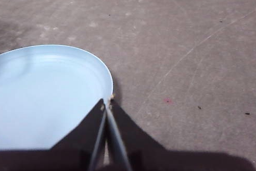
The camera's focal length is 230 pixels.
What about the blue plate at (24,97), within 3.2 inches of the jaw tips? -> no
